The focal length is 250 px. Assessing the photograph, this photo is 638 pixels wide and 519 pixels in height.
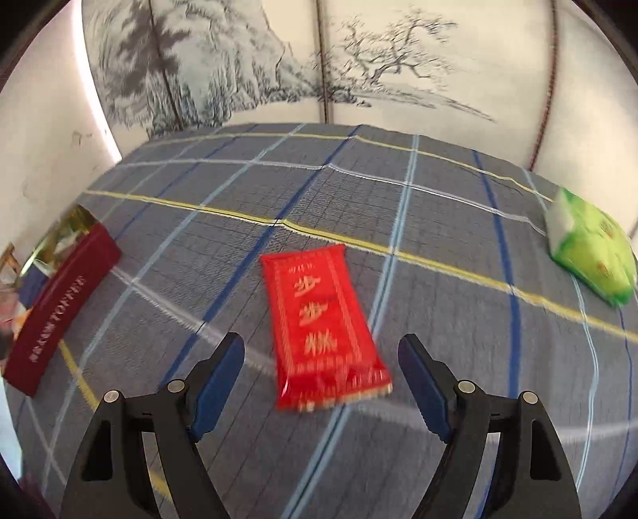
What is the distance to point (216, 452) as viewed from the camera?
0.322 feet

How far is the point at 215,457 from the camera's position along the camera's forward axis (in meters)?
0.096

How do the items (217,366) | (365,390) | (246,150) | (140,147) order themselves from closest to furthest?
(217,366) → (365,390) → (246,150) → (140,147)

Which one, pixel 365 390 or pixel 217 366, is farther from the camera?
pixel 365 390

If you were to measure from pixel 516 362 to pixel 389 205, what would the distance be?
0.565 ft

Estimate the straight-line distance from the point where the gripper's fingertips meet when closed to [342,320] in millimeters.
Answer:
15

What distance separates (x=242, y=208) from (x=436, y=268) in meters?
0.185

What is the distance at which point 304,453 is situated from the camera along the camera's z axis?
0.326 ft

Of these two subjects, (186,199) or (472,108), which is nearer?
(186,199)

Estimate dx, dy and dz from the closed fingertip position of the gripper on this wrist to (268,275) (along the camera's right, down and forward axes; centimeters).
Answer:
(-3.5, -3.3, 3.0)

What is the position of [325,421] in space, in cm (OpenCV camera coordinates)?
(0.3, 7.8, 11.0)

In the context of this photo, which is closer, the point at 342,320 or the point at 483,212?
the point at 342,320

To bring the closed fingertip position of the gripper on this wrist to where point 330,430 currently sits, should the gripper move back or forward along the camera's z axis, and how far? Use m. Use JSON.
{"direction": "back", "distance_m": 0.022}

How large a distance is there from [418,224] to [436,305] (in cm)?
8.1

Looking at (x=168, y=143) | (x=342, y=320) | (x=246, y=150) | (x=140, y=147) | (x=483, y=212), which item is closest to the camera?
(x=342, y=320)

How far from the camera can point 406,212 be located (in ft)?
0.694

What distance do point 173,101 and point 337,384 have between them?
0.857 m

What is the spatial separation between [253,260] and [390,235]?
0.111 metres

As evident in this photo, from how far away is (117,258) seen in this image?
0.200m

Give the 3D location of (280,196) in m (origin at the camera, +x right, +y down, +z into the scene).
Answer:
(-0.040, -0.075, 0.239)

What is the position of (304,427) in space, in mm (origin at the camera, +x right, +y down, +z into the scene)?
(-8, 81, 109)

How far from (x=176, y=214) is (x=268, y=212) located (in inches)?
4.58

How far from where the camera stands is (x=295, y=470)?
0.305 ft

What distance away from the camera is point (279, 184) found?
25.5 centimetres

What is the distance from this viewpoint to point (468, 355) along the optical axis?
4.90 inches

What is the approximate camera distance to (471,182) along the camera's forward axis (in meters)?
0.248

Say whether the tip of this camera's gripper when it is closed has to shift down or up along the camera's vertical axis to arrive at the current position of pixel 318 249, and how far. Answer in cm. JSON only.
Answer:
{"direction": "up", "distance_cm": 5.1}
